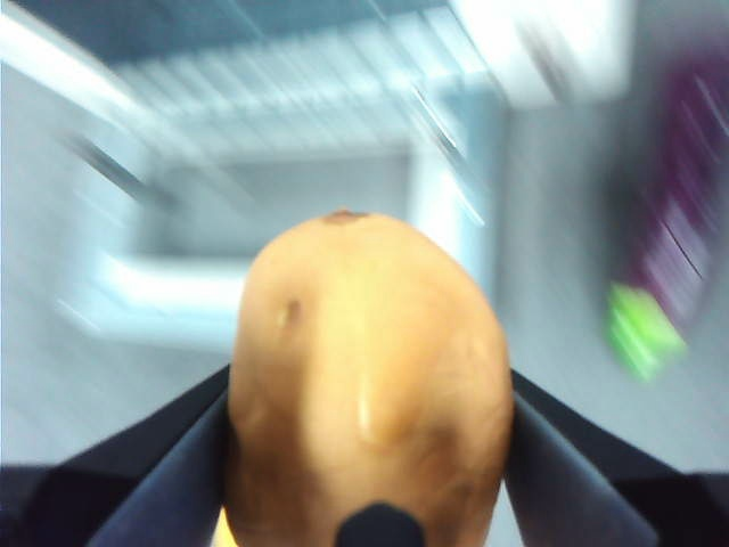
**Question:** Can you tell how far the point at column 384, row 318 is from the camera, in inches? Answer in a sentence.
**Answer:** In camera coordinates, the point at column 384, row 318 has a depth of 3.3 in.

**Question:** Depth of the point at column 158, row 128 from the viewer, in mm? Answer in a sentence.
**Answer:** From the viewpoint of this photo, the point at column 158, row 128 is 430 mm away.

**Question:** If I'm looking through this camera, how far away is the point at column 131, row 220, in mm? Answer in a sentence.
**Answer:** The depth of the point at column 131, row 220 is 425 mm.

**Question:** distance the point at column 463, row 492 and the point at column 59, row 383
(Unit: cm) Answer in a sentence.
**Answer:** The straight-line distance between the point at column 463, row 492 and the point at column 59, row 383 is 43.6 cm.

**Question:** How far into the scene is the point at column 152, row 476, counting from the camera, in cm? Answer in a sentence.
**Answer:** The camera sees the point at column 152, row 476 at a depth of 7.9 cm.

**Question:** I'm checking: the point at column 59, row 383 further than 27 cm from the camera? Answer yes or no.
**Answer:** Yes.

